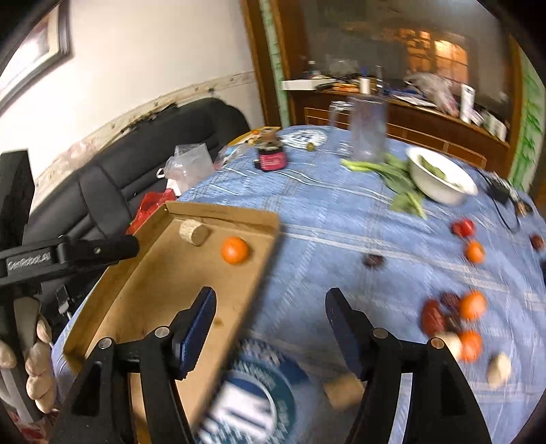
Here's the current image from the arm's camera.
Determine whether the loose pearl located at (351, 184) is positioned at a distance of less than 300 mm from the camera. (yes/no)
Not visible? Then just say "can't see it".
can't see it
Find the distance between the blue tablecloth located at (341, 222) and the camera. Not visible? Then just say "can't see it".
About 281 mm
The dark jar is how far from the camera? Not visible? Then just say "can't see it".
About 392 mm
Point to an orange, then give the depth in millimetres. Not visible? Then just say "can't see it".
(234, 250), 243 mm
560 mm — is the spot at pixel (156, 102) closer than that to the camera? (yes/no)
No
